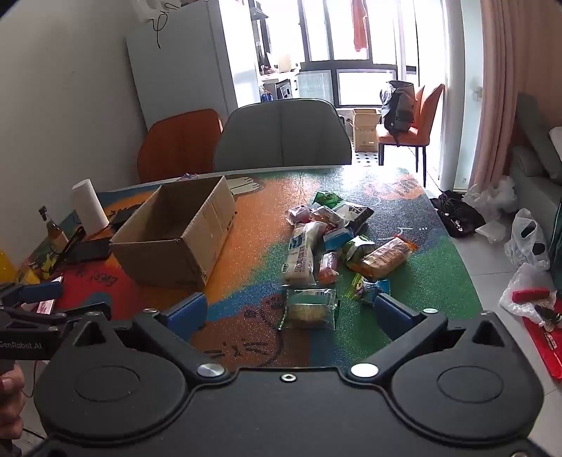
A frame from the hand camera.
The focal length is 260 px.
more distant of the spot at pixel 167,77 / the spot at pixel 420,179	The spot at pixel 420,179.
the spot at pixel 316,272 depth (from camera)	39.0 cm.
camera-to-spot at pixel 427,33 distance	149.9 cm.
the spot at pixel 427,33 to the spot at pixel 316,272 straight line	234.8 cm.
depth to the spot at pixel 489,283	111.3 cm.
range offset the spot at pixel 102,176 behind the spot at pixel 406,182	33.7 cm.
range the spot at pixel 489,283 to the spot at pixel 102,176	199.5 cm.
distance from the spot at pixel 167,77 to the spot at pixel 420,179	200.4 cm.
